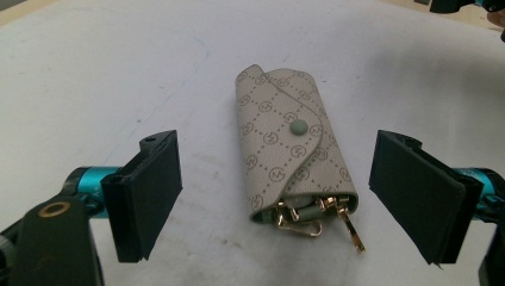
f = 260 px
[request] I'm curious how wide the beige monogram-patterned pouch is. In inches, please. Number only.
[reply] 2.3
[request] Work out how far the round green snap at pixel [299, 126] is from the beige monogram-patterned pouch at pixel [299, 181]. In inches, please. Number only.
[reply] 1.3
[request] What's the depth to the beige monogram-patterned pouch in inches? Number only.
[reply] 5.4
